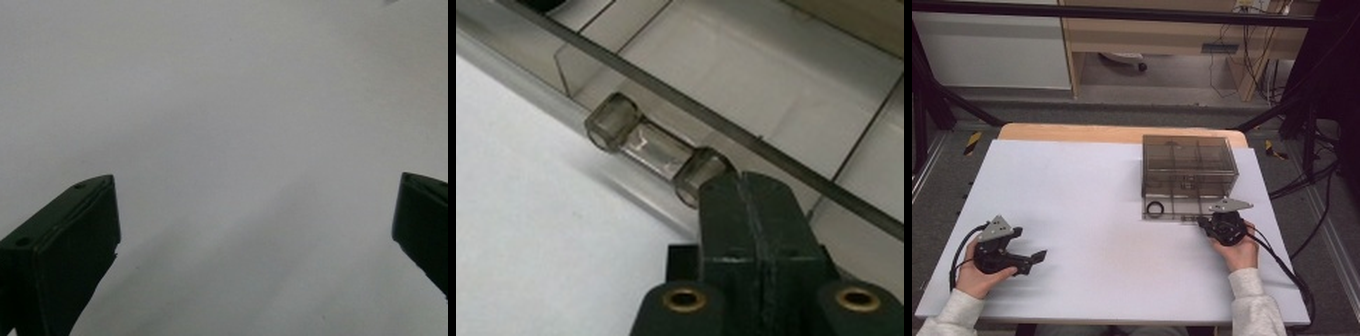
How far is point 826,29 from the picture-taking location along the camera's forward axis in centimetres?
15.7

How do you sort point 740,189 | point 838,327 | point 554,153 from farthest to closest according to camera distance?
point 554,153, point 740,189, point 838,327

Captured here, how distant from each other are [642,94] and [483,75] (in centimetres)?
6.1

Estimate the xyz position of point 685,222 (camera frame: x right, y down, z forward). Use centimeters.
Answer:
(0.2, 1.3, 12.4)

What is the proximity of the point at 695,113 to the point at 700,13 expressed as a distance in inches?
2.75

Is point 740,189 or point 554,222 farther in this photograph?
point 554,222

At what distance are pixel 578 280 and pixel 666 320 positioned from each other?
5.8cm

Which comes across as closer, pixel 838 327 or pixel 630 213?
pixel 838 327

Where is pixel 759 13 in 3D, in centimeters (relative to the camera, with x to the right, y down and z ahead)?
(2.5, -4.8, 16.1)

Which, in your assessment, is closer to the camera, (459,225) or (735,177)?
(735,177)

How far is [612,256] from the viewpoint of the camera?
120 mm

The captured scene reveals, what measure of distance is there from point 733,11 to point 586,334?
0.106m

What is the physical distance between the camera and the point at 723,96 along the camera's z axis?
5.67 inches

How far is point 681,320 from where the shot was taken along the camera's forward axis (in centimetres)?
6.3

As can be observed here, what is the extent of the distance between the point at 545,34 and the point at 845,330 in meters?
0.093

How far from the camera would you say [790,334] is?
0.238ft

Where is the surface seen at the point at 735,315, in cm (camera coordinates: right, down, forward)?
(0.8, 2.1, 7.3)

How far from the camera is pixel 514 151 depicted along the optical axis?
0.135 m

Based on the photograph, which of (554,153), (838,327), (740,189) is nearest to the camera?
(838,327)

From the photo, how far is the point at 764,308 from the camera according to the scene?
0.072 metres

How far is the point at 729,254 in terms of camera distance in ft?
0.241

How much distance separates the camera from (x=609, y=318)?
0.368 ft

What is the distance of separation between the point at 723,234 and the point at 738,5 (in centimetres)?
10.5
